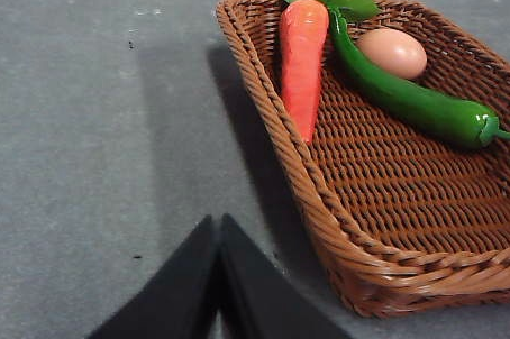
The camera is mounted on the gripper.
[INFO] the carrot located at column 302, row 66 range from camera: 365 mm
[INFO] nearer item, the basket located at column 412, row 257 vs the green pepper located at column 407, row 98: The basket
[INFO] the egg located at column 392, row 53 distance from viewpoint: 411 mm
